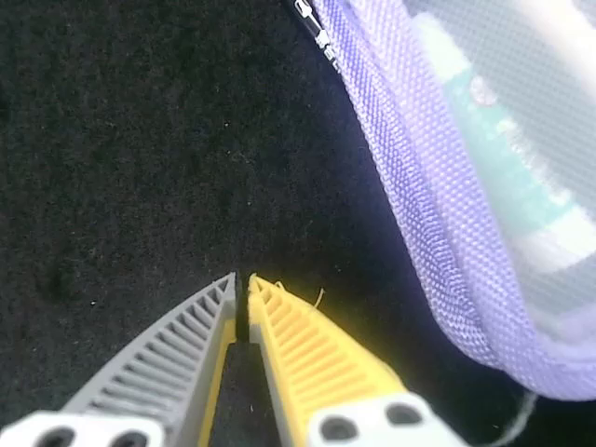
range to the point at <450, 172> (centimeters)	10
viewer distance to the point at <94, 350> (centimeters)	14
sensor-to-point at <114, 331> distance (centimeters)	14
the point at <465, 108> distance to camera (centimeters)	13
depth to the point at <335, 160> (centimeters)	14
estimated depth of the point at <94, 45> (centimeters)	15
